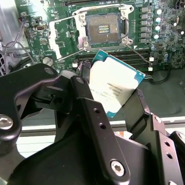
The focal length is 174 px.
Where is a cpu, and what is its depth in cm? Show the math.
Pixel: (115, 86)
Opposite edges: (90, 74), (129, 97)
Span in the image = sqrt((129 - 90)**2 + (97 - 74)**2) = 45 px
Real span ~ 4.0 cm
Distance = focal length * real span / span in the image = 174 * 4.0 / 45 = 15.5 cm
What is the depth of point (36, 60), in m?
0.340
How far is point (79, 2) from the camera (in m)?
0.280
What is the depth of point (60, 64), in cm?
34.3
